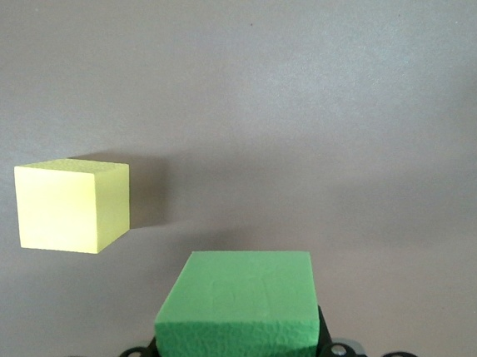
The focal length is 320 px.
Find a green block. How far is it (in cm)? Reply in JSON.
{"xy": [237, 324], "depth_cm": 11.0}
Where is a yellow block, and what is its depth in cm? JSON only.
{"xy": [72, 201], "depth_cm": 23.9}
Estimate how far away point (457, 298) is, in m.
0.31
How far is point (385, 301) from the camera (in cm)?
31.6
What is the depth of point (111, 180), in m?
0.26
